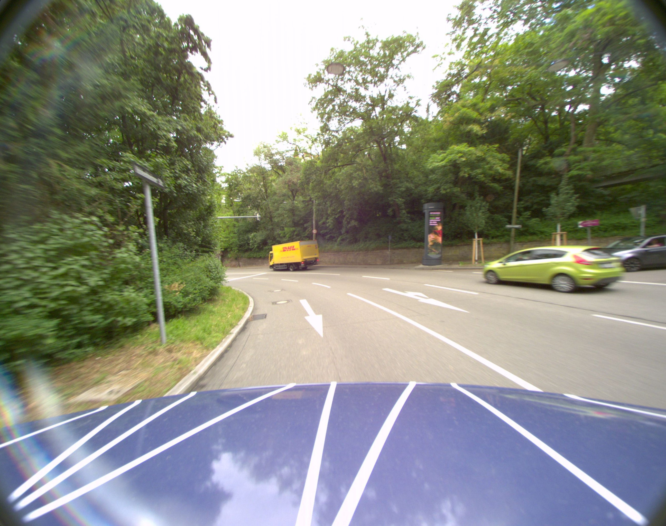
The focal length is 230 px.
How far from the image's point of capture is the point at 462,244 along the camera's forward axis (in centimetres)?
2077

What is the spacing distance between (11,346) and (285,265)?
2541 centimetres

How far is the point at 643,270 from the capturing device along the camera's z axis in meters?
5.97

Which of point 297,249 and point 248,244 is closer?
point 297,249

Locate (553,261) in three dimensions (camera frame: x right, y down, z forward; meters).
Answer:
(7.24, -0.14, 7.73)

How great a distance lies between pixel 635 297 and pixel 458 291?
4484 millimetres

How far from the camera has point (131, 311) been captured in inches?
153

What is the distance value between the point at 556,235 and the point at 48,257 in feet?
69.5

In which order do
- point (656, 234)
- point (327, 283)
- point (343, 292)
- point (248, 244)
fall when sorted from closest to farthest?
point (343, 292) → point (327, 283) → point (656, 234) → point (248, 244)

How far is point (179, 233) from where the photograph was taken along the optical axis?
758cm

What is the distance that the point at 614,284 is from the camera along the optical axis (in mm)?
6037

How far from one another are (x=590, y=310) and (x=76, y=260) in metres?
10.2

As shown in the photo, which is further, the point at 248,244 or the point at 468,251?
the point at 248,244

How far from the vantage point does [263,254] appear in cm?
4019

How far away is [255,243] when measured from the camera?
140ft

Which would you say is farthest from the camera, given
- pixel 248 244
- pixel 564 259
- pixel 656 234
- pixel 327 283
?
pixel 248 244

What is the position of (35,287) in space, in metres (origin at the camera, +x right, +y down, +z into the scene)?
(-3.73, 0.27, 2.93)

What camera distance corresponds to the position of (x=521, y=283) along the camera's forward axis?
333 inches

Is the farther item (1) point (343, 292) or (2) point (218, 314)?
(1) point (343, 292)

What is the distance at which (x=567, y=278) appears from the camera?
6998mm

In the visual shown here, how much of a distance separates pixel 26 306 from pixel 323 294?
9.05 meters

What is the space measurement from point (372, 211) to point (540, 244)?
18795 mm

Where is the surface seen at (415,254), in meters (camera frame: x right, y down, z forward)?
(7.86, -1.03, 22.56)
